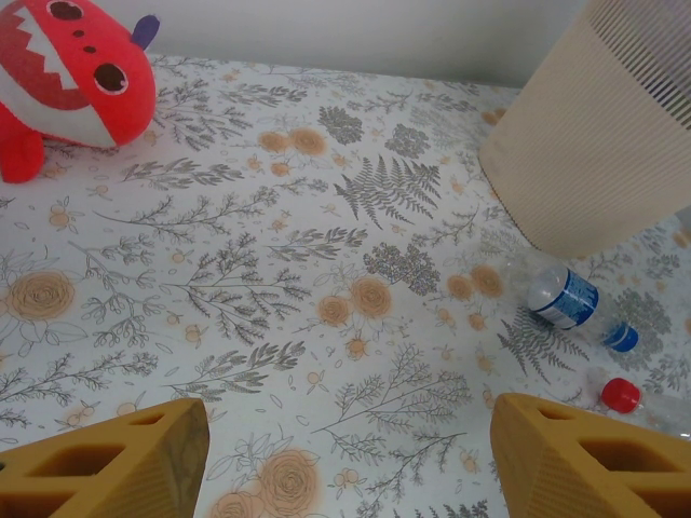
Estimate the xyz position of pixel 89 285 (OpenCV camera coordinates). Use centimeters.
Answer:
(-18.9, 2.0, 31.6)

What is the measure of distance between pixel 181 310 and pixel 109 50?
208mm

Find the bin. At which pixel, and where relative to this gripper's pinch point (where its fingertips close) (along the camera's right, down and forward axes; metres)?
[605, 130], offset (0.256, -0.161, 0.318)

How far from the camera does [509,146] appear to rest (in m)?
0.523

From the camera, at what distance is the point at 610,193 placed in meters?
0.427

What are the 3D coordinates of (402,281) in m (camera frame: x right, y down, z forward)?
(0.061, 0.022, 0.424)

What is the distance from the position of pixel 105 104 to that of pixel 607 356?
55.4cm

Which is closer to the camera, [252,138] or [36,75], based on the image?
[36,75]

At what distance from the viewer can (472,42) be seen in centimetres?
65.5

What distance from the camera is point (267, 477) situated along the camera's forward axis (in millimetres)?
294

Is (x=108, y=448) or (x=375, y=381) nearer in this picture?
(x=108, y=448)

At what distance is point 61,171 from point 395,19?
45.6 centimetres

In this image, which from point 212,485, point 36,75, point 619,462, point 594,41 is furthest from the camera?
point 594,41

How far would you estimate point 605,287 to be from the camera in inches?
21.07

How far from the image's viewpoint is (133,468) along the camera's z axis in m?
0.064

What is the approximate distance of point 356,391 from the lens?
349mm

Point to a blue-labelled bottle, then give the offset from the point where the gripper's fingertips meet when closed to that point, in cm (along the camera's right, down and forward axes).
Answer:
[564, 297], offset (22.1, 0.3, 32.9)

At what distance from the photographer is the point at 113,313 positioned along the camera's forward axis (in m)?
0.313

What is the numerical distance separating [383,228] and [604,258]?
33.1cm
